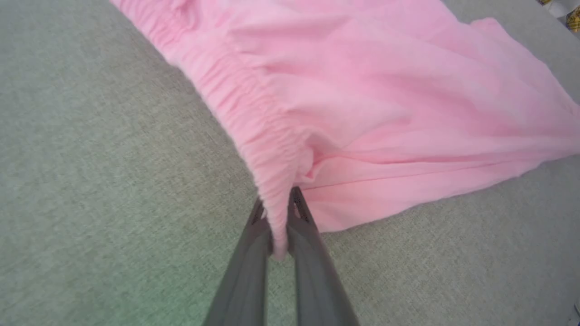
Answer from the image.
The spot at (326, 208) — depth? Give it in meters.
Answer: 0.117
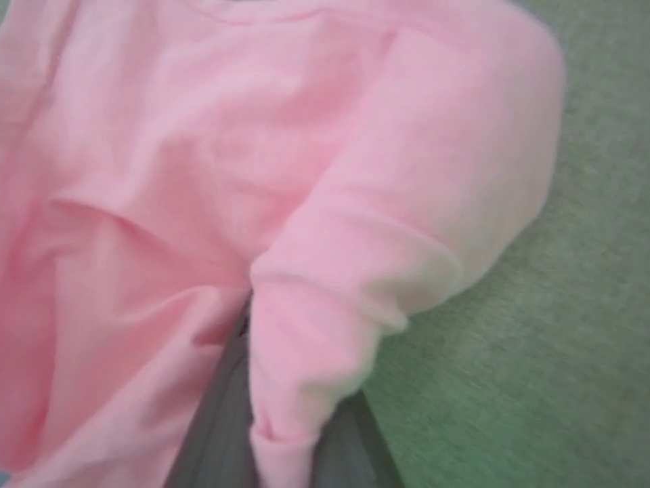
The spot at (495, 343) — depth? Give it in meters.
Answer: 0.089
